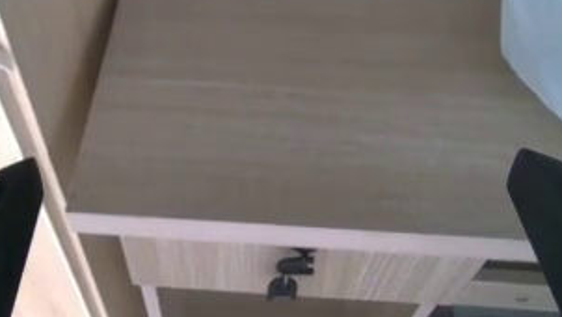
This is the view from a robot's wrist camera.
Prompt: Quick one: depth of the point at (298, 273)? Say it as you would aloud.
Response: forty-six centimetres

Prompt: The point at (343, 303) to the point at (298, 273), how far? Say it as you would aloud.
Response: fifty-eight centimetres

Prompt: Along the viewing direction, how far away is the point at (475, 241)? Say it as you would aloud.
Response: forty-three centimetres

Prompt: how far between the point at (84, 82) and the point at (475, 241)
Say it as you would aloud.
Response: thirty-three centimetres

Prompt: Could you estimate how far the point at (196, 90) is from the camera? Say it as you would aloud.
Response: forty-nine centimetres

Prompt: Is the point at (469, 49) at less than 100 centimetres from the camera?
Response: yes

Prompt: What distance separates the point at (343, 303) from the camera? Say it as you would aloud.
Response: one hundred one centimetres

